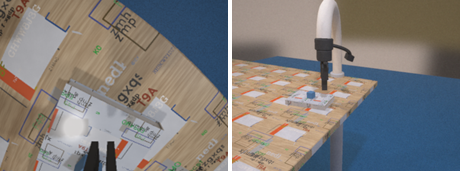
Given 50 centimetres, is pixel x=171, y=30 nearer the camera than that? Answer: No
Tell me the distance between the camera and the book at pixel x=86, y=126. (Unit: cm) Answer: 18.2 centimetres
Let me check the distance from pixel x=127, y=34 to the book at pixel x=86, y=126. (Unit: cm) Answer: 10.9 centimetres
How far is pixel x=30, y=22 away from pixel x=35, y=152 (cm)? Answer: 17.5 centimetres
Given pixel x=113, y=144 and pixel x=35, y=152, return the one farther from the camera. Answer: Pixel x=35, y=152
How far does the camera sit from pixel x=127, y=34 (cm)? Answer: 17.6 centimetres
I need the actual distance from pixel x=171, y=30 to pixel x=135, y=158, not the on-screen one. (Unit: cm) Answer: 105.3 centimetres
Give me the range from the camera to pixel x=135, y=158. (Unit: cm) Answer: 19.5 centimetres
